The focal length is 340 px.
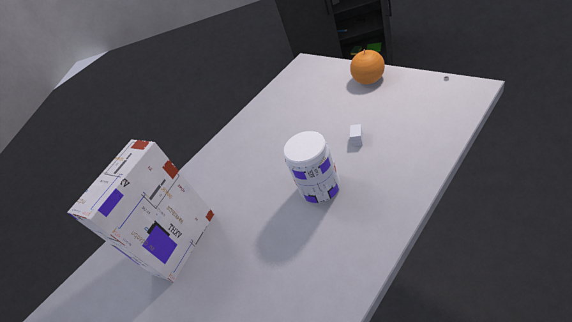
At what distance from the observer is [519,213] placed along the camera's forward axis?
1419mm

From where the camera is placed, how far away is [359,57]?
30.40 inches

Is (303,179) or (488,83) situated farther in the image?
(488,83)

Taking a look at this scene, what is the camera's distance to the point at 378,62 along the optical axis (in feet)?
2.494

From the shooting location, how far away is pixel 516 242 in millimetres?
1345

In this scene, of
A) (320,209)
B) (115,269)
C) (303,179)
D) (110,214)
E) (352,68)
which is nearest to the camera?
(110,214)

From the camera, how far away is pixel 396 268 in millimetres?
510

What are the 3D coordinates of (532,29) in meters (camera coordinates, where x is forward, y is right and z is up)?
(2.157, 1.570, 0.839)

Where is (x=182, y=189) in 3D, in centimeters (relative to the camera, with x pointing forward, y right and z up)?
(60.5, -18.4, -5.1)

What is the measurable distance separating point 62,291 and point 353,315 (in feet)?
1.900

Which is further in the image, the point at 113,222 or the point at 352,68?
the point at 352,68

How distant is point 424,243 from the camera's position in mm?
1458

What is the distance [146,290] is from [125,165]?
0.247 m

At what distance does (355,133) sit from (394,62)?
1924mm

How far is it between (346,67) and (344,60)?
36mm

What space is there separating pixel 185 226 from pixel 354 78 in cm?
49.7

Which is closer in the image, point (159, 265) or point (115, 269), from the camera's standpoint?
point (159, 265)

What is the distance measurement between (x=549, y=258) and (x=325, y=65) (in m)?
1.136

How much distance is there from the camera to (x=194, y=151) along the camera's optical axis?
2419 millimetres

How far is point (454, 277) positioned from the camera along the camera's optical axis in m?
1.332

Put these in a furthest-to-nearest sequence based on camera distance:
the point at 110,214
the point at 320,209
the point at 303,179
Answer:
the point at 320,209
the point at 303,179
the point at 110,214

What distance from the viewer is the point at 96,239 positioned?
213.1cm

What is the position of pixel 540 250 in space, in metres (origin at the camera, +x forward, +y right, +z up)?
(1.299, 0.975, -0.344)
